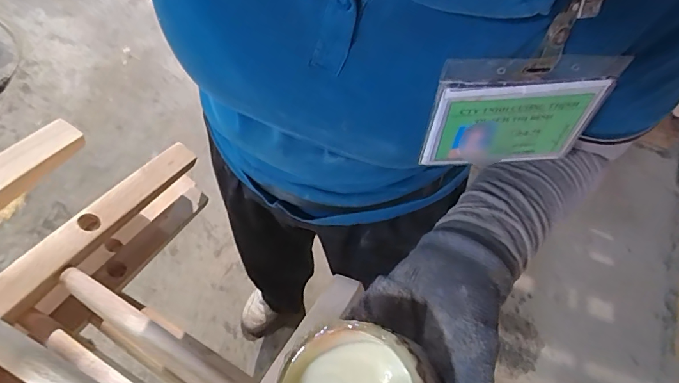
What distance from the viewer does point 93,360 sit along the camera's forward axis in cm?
40.7

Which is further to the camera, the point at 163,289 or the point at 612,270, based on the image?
the point at 612,270

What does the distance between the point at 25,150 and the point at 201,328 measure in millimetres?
895

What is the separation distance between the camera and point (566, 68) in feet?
0.753

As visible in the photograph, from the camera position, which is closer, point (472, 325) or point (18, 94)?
point (472, 325)

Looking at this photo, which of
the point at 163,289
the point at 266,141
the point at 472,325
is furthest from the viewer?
the point at 163,289

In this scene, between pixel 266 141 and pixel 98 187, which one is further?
pixel 98 187

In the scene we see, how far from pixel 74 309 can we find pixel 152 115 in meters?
1.227

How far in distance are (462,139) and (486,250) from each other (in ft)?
0.227

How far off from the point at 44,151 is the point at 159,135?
1.136 metres

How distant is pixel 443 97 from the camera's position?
236mm

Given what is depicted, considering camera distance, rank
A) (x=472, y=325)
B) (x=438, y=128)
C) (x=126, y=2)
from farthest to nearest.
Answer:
1. (x=126, y=2)
2. (x=438, y=128)
3. (x=472, y=325)

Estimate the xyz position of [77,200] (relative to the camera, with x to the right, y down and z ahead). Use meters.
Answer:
(-0.828, 0.029, 1.340)

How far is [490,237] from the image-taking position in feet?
0.892

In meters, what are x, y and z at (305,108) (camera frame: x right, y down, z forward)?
(-0.021, -0.052, 0.267)

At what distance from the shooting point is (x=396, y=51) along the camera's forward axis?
0.787ft

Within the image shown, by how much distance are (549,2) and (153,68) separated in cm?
175.3

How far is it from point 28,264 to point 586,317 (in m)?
1.459

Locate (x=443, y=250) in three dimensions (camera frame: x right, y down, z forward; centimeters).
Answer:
(6.4, 3.6, 26.1)

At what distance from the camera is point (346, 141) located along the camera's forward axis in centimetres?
27.8

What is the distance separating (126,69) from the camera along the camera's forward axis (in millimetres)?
1677

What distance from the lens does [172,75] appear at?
1.666 metres

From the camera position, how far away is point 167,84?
1641 mm
